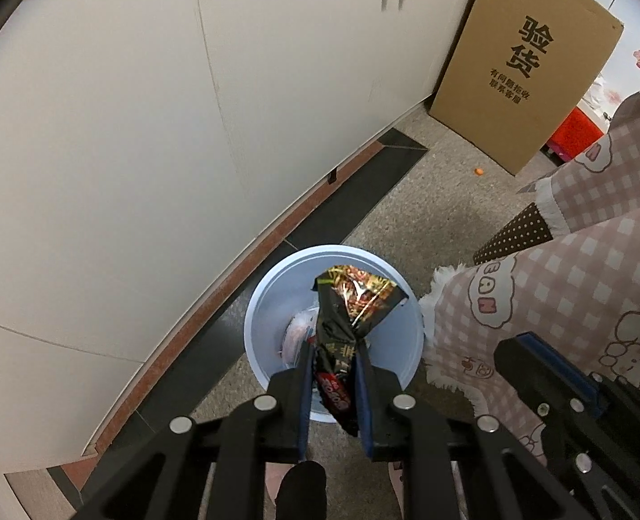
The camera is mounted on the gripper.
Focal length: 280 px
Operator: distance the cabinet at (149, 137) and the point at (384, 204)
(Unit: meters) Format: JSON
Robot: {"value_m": 0.636}
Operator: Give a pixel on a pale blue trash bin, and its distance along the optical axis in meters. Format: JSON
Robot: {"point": [262, 308], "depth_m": 0.394}
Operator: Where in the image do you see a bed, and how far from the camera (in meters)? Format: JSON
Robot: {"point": null, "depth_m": null}
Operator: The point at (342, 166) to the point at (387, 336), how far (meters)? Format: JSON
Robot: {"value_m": 0.501}
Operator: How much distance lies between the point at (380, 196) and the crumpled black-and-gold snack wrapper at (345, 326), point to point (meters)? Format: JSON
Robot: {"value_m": 0.702}
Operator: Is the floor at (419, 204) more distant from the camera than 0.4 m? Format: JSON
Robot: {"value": true}
